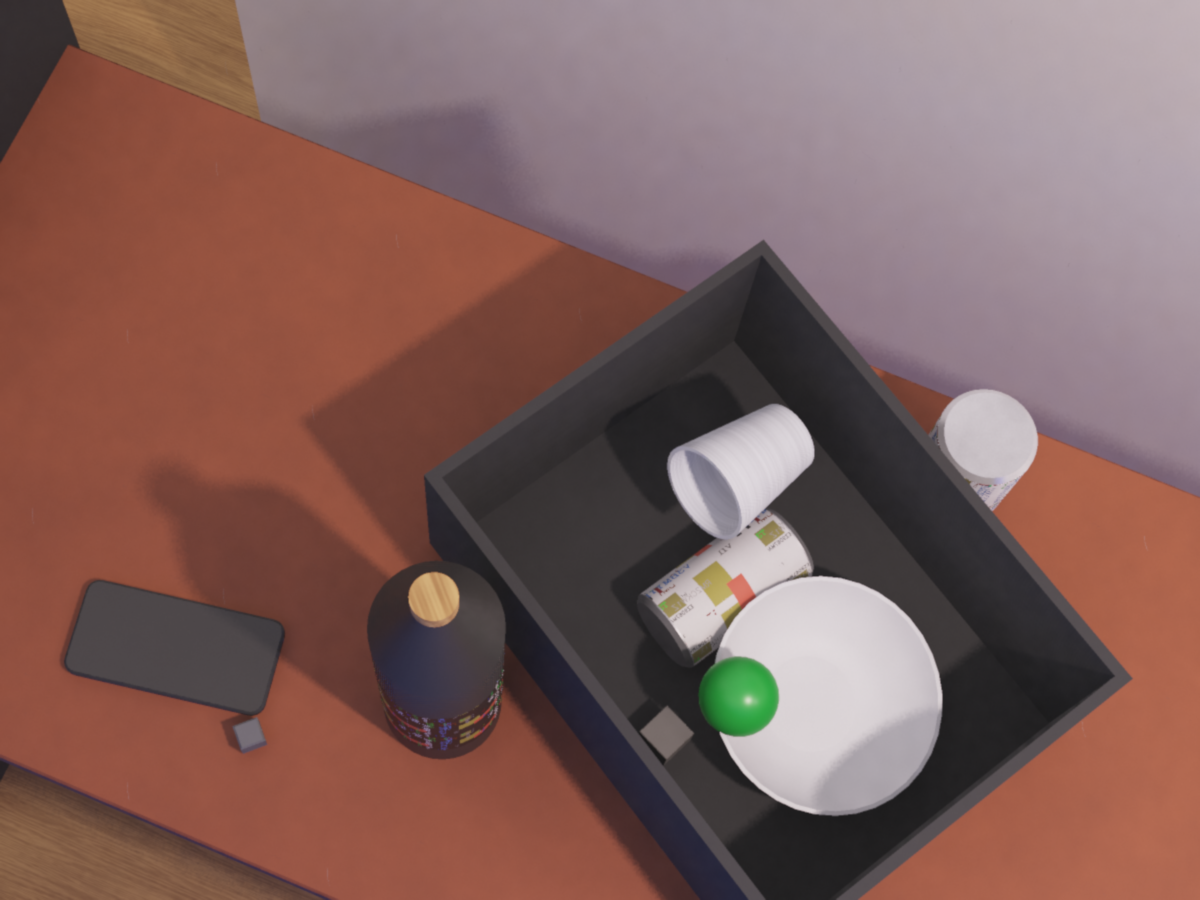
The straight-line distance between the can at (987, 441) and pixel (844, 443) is 0.1 m.
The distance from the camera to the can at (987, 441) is 1.5 m.
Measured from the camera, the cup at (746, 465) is 1.4 m away.
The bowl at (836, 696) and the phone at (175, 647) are 0.5 m apart.
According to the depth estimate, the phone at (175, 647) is 1.5 m from the camera.
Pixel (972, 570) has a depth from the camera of 1.5 m.
